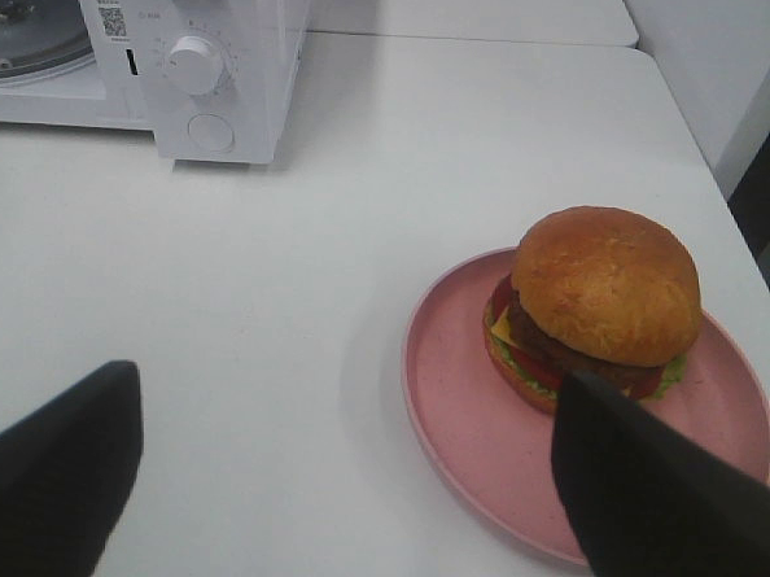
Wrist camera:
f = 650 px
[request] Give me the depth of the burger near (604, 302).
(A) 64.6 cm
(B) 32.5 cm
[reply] (B) 32.5 cm
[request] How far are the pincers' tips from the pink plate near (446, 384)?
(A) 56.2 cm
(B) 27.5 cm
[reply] (B) 27.5 cm
